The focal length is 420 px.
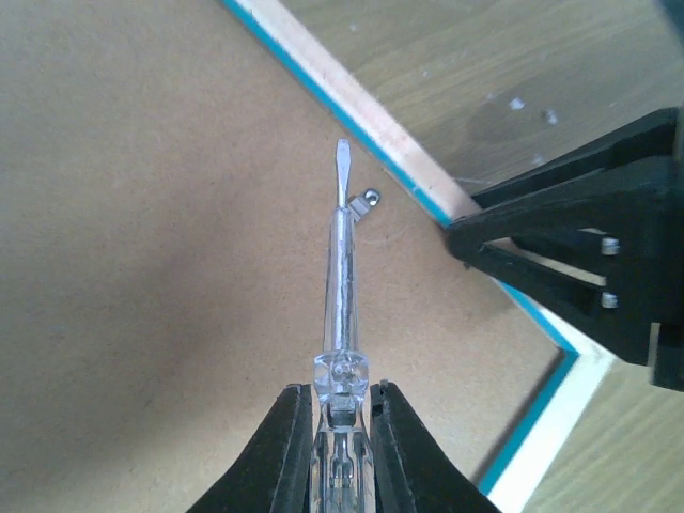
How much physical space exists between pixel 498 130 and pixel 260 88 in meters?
0.119

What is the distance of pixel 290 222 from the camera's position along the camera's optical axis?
0.562 ft

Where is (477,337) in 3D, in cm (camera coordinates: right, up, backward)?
(6.1, -3.4, -18.6)

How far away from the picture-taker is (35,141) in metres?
0.151

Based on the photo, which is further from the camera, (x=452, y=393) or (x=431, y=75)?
(x=431, y=75)

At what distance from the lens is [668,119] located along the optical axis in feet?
0.426

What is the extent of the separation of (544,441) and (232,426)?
129 mm

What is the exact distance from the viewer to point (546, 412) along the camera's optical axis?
0.178 m

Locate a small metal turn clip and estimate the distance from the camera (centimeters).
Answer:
(369,199), 17.9 centimeters

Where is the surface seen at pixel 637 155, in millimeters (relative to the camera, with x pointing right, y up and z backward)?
(97, 34, -135)

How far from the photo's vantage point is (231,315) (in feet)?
0.529

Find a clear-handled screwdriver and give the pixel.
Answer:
[342, 290]

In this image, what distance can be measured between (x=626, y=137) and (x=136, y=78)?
17.9cm

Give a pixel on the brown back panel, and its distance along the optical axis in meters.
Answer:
(161, 214), 0.160 meters

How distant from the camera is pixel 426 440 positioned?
0.070 m

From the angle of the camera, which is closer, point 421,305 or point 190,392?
point 190,392

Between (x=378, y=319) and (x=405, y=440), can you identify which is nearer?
(x=405, y=440)

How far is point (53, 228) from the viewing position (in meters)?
0.150

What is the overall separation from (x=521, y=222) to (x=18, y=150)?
0.181m

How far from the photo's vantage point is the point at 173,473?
150mm
